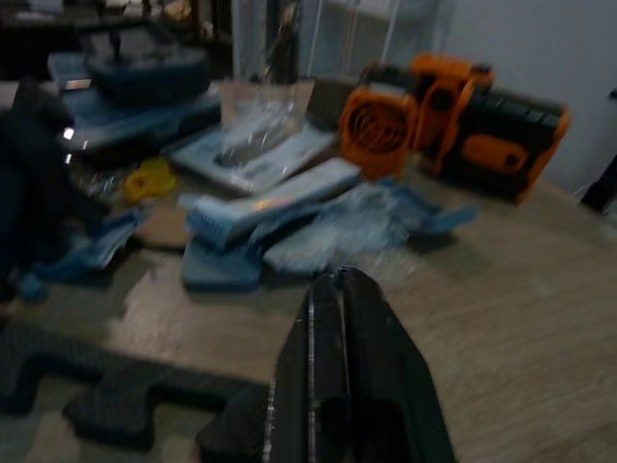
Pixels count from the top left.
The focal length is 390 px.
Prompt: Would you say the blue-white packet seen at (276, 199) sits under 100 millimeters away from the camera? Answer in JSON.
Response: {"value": false}

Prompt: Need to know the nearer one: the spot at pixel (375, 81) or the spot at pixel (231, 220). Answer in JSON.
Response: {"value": "spot at pixel (231, 220)"}

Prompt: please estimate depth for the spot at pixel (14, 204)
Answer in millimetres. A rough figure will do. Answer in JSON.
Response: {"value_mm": 190}

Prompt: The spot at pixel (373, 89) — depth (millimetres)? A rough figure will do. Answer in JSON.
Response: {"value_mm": 308}

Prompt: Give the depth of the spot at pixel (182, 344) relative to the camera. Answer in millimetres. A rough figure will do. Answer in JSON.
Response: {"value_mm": 203}

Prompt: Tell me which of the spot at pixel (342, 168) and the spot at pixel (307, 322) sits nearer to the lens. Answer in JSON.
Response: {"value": "spot at pixel (307, 322)"}

